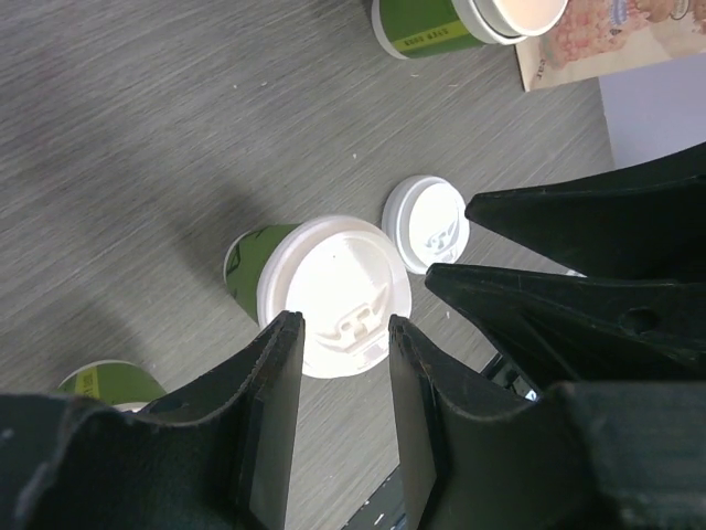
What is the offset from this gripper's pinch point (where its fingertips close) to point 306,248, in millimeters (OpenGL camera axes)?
(-20, 27, -62)

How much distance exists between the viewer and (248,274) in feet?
0.847

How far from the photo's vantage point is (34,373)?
25.8cm

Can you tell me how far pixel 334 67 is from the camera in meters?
0.337

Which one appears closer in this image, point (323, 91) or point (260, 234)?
point (260, 234)

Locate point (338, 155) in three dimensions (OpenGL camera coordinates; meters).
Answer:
(-0.013, 0.091, -0.350)

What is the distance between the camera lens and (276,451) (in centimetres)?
9.5

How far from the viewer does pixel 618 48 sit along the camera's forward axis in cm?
37.9

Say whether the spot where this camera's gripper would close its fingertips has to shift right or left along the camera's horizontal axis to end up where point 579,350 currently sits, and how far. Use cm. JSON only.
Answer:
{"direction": "right", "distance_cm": 8.1}

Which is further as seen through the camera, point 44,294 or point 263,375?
point 44,294

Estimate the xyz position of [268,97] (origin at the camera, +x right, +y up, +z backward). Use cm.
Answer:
(-6.2, 12.2, -31.1)

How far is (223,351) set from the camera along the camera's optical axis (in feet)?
1.055

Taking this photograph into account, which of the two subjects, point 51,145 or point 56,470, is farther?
point 51,145

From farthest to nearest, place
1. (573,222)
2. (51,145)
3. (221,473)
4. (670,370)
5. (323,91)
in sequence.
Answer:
(323,91) > (51,145) > (573,222) > (670,370) > (221,473)

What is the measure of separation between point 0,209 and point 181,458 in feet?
0.863

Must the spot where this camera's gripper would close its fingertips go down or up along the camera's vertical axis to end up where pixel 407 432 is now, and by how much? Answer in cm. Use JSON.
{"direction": "down", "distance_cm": 2.0}

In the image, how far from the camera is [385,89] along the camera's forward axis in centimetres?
36.6

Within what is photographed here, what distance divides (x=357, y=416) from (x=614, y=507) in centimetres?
39.4

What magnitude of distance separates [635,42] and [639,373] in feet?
1.175

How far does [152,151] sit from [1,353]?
0.483 feet

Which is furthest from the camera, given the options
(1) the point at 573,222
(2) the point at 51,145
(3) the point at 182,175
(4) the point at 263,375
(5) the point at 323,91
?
(5) the point at 323,91

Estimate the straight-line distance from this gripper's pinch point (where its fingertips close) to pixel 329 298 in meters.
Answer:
0.073

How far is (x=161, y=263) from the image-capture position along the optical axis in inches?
11.34

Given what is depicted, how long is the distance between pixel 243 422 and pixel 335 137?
307 millimetres

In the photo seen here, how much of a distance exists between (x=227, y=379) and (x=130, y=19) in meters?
0.265

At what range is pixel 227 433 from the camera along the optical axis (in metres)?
0.059

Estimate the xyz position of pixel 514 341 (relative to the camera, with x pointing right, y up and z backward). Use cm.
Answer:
(6.3, -2.9, -17.0)
